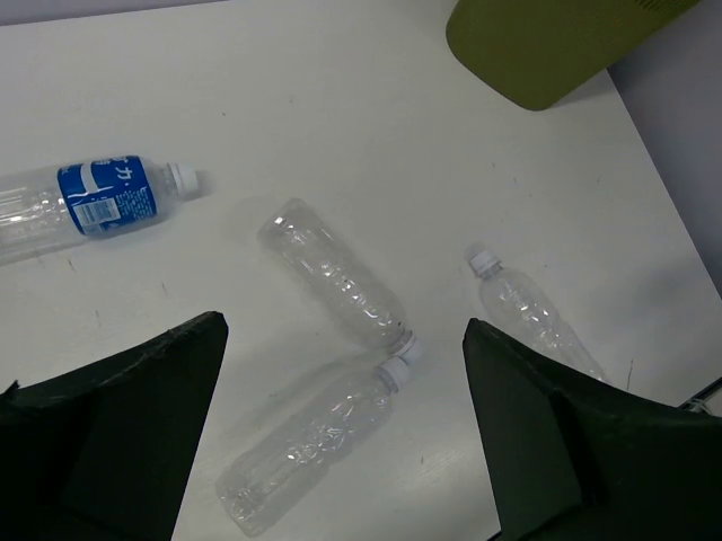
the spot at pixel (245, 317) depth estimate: 45.5 centimeters
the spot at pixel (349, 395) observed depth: 46.9 centimeters
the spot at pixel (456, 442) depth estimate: 49.3 centimeters
